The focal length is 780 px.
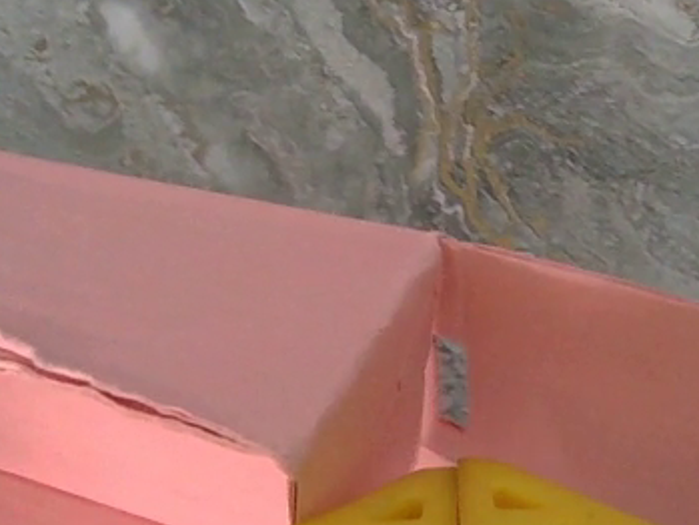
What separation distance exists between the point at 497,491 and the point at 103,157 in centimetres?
20.5

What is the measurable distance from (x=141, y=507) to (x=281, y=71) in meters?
0.128

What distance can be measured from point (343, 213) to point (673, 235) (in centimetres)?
9.2

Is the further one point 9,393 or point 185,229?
point 9,393

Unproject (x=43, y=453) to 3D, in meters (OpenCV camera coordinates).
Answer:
(-0.068, 0.042, 0.187)

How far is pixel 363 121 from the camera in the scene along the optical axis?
8.98 inches

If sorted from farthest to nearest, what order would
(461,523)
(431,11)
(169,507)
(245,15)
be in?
(245,15) → (431,11) → (169,507) → (461,523)

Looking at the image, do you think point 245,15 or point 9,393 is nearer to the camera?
point 9,393

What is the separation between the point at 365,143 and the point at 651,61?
0.084 meters

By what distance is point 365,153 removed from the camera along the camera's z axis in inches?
8.93

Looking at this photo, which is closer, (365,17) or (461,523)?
(461,523)

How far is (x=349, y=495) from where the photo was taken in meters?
0.090

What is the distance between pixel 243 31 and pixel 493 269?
0.172 meters

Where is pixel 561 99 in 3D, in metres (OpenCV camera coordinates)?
(0.059, -0.045, 0.209)

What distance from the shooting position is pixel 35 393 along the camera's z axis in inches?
6.98

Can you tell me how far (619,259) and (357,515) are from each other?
5.52 inches

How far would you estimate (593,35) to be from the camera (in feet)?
0.682

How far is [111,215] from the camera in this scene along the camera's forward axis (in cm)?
10.3

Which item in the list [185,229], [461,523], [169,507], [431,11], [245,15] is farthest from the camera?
[245,15]

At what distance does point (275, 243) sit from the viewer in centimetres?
9.8

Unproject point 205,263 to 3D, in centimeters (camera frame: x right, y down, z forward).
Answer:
(-1.7, 0.0, 9.5)

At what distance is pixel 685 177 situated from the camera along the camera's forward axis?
0.195 meters

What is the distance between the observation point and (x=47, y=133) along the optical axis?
26.5 cm
